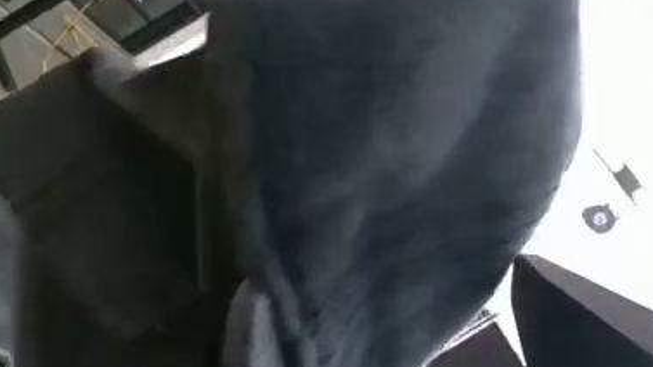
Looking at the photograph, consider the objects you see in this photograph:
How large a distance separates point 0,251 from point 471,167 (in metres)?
0.362

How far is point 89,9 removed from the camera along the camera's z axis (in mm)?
4674

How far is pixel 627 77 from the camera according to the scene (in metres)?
3.048

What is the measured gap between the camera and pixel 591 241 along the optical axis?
3523mm

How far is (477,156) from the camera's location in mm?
100

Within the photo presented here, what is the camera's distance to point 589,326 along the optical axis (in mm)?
76

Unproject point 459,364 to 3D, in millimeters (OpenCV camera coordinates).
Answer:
(1160, 1567, 4797)

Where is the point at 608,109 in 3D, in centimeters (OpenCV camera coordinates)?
(160.2, -41.8, 307.9)

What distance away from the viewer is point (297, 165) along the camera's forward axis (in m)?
0.091

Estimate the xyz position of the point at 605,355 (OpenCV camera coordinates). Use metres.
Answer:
(0.037, 0.023, 0.072)

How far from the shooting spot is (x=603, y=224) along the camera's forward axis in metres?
3.486

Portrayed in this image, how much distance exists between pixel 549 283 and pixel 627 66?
3.466 meters

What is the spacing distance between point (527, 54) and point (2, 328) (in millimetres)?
370

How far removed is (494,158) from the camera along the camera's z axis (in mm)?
101

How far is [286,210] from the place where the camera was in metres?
0.092
